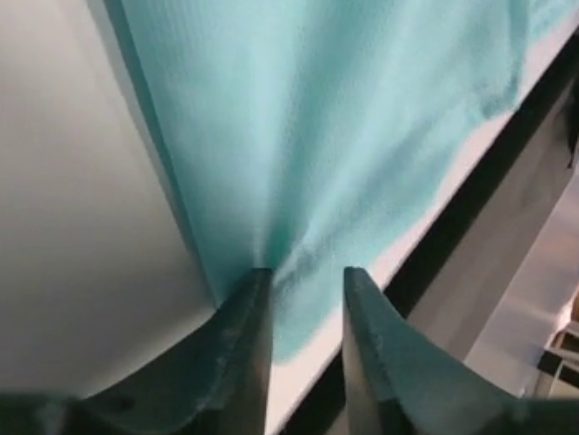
How much distance separates the camera from the surface at column 488, row 65?
~20.1 cm
distance camera the surface at column 234, row 93
~11.6 cm
Looking at this photo, would you say the surface at column 179, row 334 is nearer to the camera than the surface at column 139, row 239? Write 1 for yes and 0 for no.
0
how far is it the surface at column 139, row 239 to the surface at column 179, row 334
~3.1 cm
Find the real distance, not the image one, between the surface at column 83, row 166 and the surface at column 234, row 93.
~3.1 cm
Checking: how far is the surface at column 561, row 129 from my camera right now?
~37.8 cm
Say which is more distant from the camera: the surface at column 83, row 166 or the surface at column 452, row 252.
the surface at column 452, row 252
